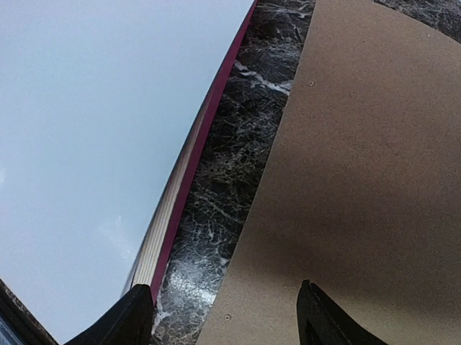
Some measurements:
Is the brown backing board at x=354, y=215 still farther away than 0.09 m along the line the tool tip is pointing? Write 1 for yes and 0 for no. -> 0
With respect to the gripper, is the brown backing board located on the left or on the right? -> Right.
